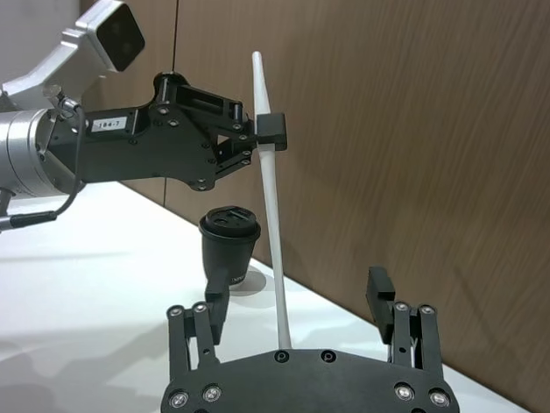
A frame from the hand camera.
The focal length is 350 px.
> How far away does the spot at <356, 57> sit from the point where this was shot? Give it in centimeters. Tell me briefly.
The spot at <356, 57> appears at a camera distance of 43.0 centimeters.
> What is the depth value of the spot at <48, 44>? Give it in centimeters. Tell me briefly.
The camera sees the spot at <48, 44> at a depth of 80.8 centimeters.
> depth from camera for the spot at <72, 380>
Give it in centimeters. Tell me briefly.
In this image, the depth of the spot at <72, 380> is roughly 33.6 centimeters.
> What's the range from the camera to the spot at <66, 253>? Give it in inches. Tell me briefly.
In camera coordinates, the spot at <66, 253> has a depth of 20.7 inches.
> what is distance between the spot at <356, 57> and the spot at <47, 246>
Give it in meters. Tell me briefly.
From the spot at <356, 57> to the spot at <47, 246> it is 0.533 meters.
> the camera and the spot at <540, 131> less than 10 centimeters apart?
No.
